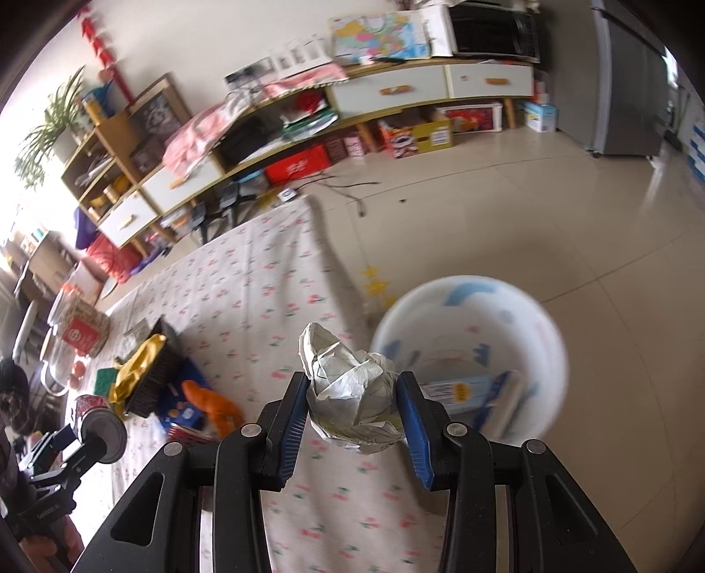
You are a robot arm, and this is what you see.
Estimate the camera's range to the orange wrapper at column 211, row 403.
About 8.8 inches
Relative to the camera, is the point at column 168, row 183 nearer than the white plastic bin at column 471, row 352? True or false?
False
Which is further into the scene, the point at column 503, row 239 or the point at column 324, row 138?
The point at column 324, row 138
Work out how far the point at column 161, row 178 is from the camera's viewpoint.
About 34.2 inches
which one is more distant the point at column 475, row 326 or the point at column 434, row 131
The point at column 434, row 131
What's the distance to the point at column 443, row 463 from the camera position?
About 2.5 inches
